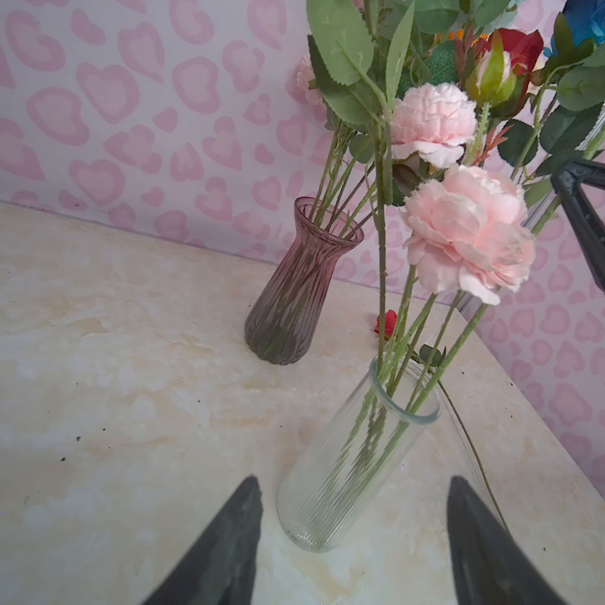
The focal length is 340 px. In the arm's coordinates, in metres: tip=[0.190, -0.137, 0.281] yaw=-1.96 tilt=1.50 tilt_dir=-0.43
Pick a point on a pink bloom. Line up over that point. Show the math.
Pink bloom: at (466, 231)
Spot straight below the gripper: below the picture
Error right in the picture: about 0.036 m
Error up in the picture: about 0.104 m
Picture right, in the arm's axes = (cos(yaw), sin(yaw)) = (cos(-1.96), sin(-1.96)) = (-0.379, -0.925)
Picture up, in the arm's axes = (-sin(yaw), cos(yaw)) = (0.925, -0.379)
Move = error right * picture right + error up * picture up = 0.036 * (-0.379, -0.925) + 0.104 * (0.925, -0.379) = (0.083, -0.073) m
Target = tip + move = (0.190, -0.137) + (0.083, -0.073) = (0.273, -0.210) m
Length of the move = sqrt(0.083^2 + (-0.073)^2) = 0.111 m
Lined up to begin with (within 0.02 m)? 0.111 >= 0.02, so no
